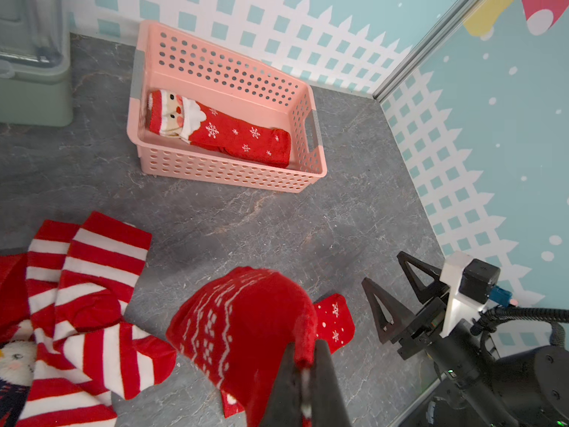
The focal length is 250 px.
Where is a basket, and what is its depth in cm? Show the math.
Location: (183, 64)
Opposite edges: (130, 94), (317, 119)
Span in pixels = √((317 − 130)² + (119 − 94)²) = 189 px
Real span ≈ 30.3 cm
Depth = focal length × real span ÷ span in pixels = 250 × 30.3 ÷ 189 = 40.1 cm
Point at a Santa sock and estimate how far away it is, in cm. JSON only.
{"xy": [180, 117], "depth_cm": 40.4}
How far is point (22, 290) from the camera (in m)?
0.263
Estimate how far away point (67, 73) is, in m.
0.267
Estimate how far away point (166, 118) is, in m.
0.387
